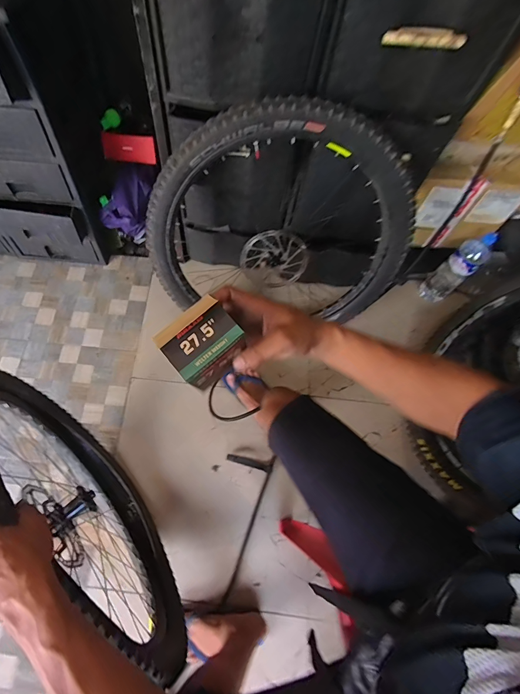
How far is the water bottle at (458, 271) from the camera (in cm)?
115.7
